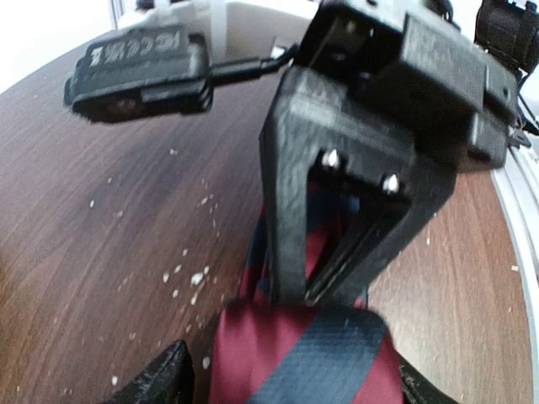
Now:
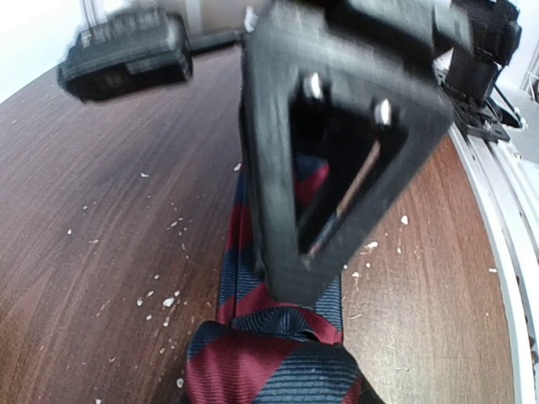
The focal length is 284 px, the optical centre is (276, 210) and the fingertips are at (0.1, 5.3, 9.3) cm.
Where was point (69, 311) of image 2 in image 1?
[88, 283]
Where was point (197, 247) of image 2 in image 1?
[228, 224]
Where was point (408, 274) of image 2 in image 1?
[437, 265]
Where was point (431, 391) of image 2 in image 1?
[458, 382]
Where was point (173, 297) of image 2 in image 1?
[202, 273]
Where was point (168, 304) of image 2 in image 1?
[196, 281]
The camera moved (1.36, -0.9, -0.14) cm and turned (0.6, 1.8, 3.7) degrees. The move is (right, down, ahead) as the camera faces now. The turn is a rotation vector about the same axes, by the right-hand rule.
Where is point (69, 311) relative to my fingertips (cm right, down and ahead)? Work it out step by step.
Same point in image 1: (88, 283)
Lens distortion: too large to triangulate
Depth by eye ≈ 11.7 cm
Right of the camera ≈ -11.1 cm
Down from the camera ≈ 5.4 cm
Offset = (right, down, depth) − fingertips = (-11.1, 5.4, 11.7) − (0.1, 5.3, 9.3) = (-11.2, 0.1, 2.4) cm
Between the fingers? no
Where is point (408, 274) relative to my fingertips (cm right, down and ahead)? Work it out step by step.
Same point in image 1: (437, 265)
Lens distortion: too large to triangulate
Depth by eye ≈ 14.1 cm
Right of the camera ≈ 7.2 cm
Down from the camera ≈ 3.5 cm
Offset = (right, down, depth) − fingertips = (7.2, 3.5, 14.1) − (0.1, 5.3, 9.3) = (7.1, -1.8, 4.8) cm
Between the fingers? no
